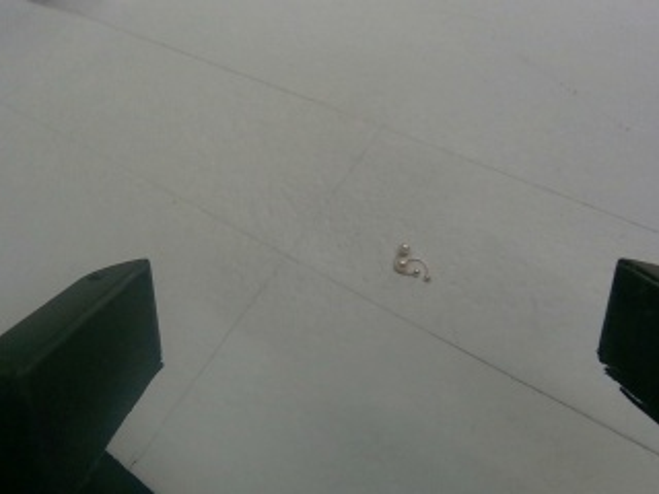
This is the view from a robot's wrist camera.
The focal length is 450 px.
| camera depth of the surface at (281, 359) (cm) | 19.1 |
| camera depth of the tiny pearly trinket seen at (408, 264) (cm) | 20.3 |
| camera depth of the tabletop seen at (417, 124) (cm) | 24.3 |
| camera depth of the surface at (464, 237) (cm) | 20.7 |
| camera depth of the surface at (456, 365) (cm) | 18.0 |
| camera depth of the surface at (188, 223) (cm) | 23.1 |
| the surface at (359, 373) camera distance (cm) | 18.3 |
